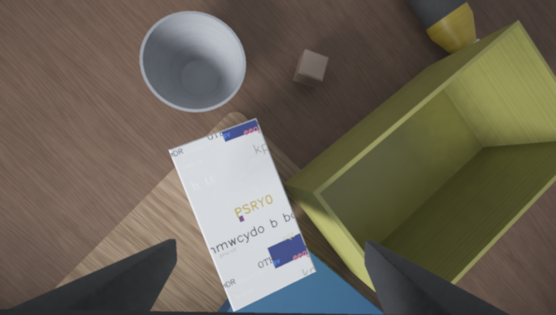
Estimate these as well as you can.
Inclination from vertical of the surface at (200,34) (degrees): 30°
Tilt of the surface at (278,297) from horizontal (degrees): 0°
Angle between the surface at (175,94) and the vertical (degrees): 31°
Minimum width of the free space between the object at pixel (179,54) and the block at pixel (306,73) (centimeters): 5.7 centimeters
